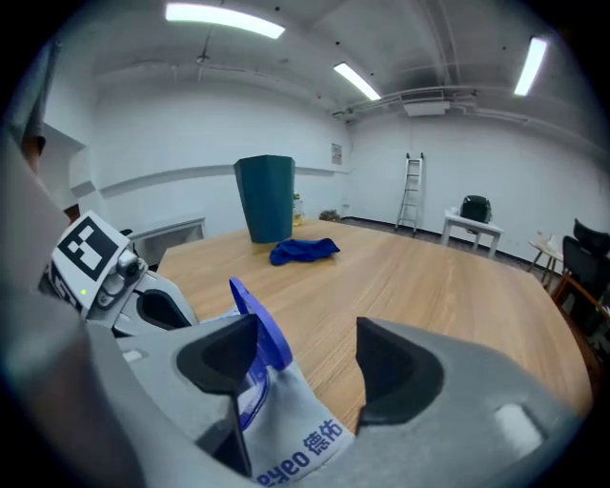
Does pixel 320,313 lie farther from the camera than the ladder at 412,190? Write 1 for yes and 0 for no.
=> 0
